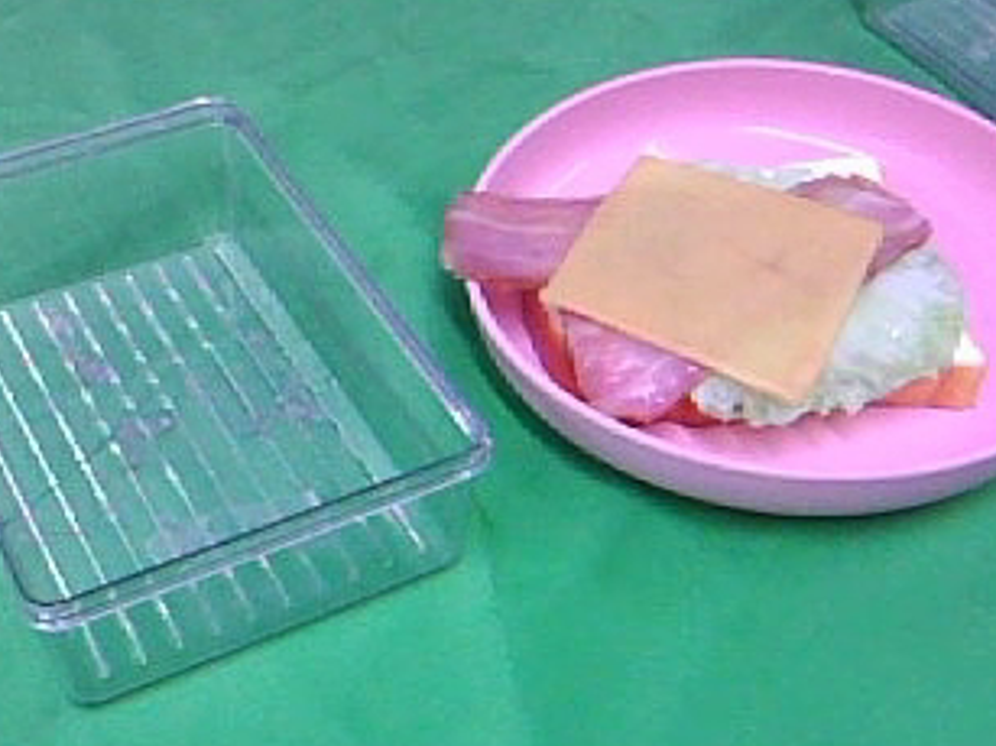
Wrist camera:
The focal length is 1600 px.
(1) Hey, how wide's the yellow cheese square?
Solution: 8.4 cm
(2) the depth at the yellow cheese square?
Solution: 49.5 cm
